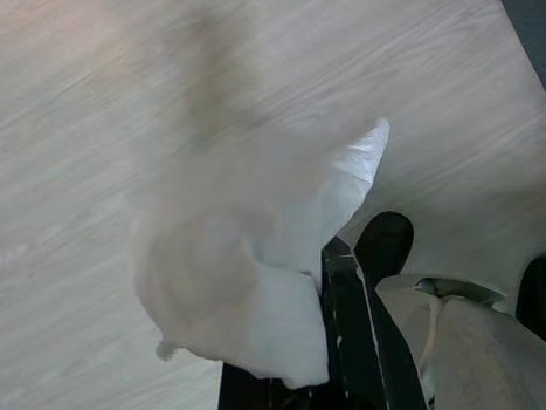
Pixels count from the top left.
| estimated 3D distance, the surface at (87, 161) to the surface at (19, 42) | 18.3 cm |
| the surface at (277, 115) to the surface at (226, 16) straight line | 14.7 cm |
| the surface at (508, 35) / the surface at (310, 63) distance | 26.1 cm |
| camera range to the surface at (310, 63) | 63.0 cm |
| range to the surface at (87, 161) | 65.3 cm |
